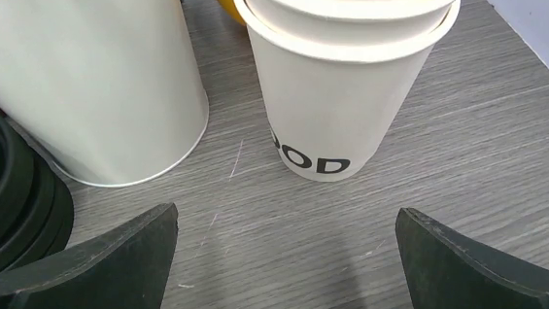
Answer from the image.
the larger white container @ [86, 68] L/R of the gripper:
Left.
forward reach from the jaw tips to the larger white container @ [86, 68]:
0.050 metres.
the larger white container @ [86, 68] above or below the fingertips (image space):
Above.
